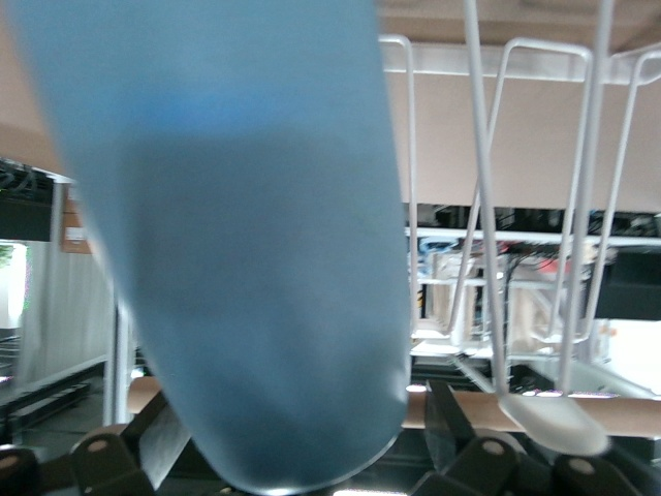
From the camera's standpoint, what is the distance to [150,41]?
0.294 ft

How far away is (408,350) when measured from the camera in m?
0.135

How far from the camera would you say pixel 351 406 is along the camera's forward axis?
12.6 centimetres

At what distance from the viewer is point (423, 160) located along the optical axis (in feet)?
1.541

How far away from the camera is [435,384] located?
0.476ft

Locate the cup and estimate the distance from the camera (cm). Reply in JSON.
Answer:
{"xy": [248, 249], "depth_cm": 10.4}

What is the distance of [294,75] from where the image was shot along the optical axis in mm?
97

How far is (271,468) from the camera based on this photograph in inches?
4.96

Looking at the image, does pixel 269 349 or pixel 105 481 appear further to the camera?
pixel 269 349

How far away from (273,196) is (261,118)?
0.063ft

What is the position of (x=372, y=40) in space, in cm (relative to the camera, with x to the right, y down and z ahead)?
(1.0, -5.5, 10.4)

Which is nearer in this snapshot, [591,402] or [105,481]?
[105,481]

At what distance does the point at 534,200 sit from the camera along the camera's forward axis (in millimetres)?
711

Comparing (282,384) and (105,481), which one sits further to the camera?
(282,384)

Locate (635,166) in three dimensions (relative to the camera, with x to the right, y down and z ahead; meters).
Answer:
(0.347, -0.098, 0.455)

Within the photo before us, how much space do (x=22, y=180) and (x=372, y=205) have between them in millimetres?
785

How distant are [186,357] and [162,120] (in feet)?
0.206

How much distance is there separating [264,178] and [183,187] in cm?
2.0
